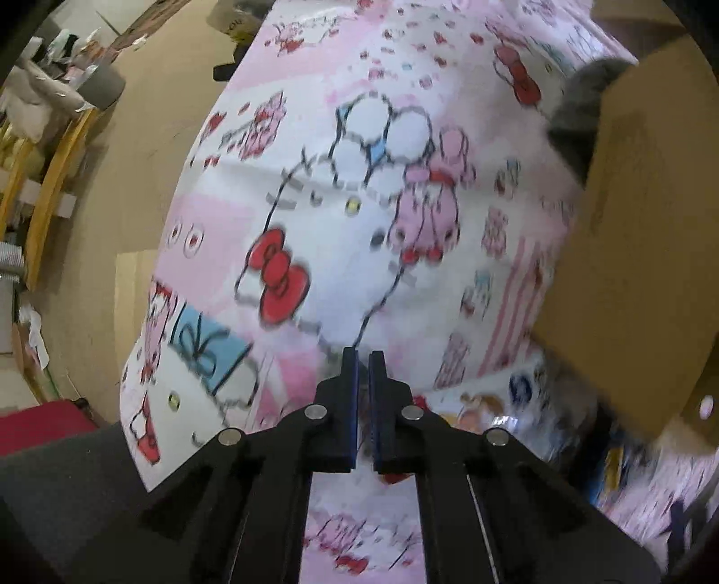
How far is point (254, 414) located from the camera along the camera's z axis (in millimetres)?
120

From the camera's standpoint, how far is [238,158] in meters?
0.136

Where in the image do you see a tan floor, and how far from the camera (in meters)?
[148,148], 0.650 meters

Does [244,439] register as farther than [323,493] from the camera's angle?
No

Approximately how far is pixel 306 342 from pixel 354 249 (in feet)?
0.154

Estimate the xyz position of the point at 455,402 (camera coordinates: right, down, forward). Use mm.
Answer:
(46, 56, 121)

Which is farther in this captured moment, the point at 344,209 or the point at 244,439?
the point at 344,209

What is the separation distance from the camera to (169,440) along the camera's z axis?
11.6 centimetres

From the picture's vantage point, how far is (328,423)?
2.99 inches

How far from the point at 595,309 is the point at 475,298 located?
0.059m

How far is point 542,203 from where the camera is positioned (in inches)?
5.12

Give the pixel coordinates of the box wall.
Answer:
(629,224)

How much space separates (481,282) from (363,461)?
0.107 metres

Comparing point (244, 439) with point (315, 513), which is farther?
point (315, 513)

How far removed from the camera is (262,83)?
14.4 centimetres

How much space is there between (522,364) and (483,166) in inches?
4.26

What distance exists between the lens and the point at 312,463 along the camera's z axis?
65mm

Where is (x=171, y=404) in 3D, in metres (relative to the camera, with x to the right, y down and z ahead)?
(-0.107, 0.066, 0.119)

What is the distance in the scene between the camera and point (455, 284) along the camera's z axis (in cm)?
12.6
